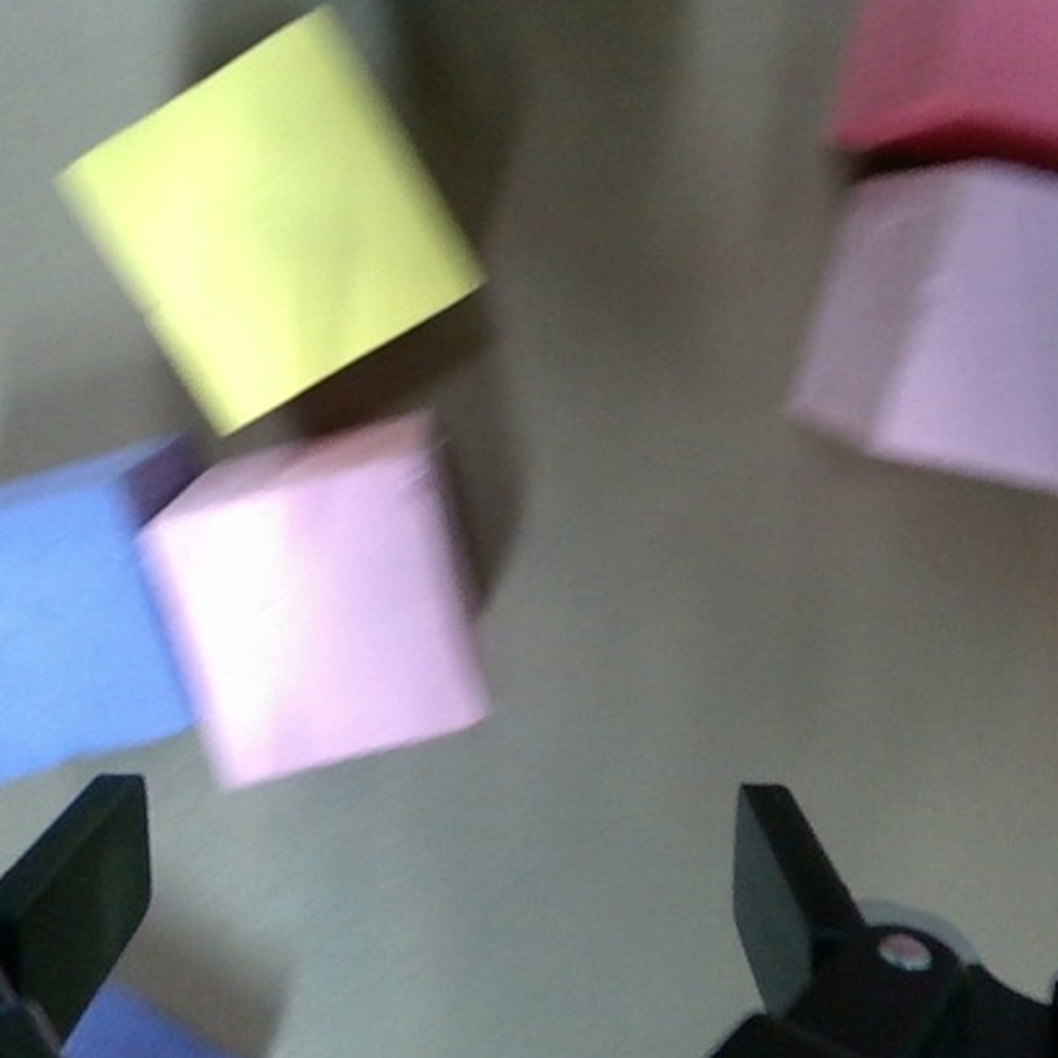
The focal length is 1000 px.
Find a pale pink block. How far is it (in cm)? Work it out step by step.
Pixel: (1005, 317)
Opposite edges: (964, 471), (1044, 172)
Apparent span = √((1044 − 964)² + (471 − 172)²) = 310 px
Real span ≈ 6.4 cm
Distance = focal length × real span ÷ apparent span = 1000 × 6.4 ÷ 310 = 20.6 cm
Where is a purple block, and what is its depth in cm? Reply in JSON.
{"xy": [124, 1028], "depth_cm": 29.7}
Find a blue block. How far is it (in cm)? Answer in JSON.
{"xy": [11, 603], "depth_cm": 21.4}
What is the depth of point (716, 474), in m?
0.28
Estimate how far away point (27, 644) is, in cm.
21.6
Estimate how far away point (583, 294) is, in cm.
26.5
